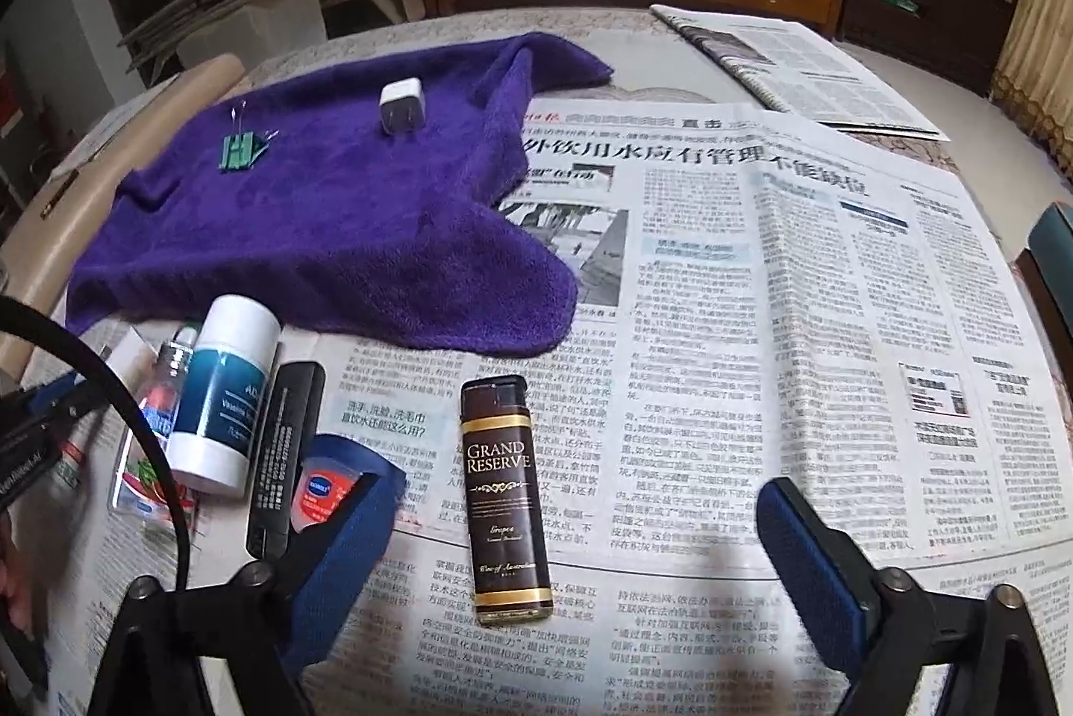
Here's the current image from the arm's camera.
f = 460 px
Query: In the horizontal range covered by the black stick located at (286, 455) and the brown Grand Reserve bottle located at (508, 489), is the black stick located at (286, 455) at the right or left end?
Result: left
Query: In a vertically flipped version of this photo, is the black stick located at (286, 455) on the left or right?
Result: left
